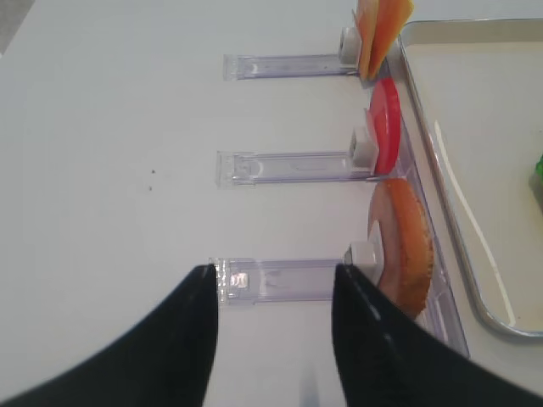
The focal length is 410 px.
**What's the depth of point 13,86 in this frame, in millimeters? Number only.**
506

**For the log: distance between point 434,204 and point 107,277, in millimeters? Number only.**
287

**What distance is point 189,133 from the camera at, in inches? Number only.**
17.6

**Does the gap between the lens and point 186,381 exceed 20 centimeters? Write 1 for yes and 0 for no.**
0

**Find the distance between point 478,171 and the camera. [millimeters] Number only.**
380

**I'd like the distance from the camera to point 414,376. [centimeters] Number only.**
6.6

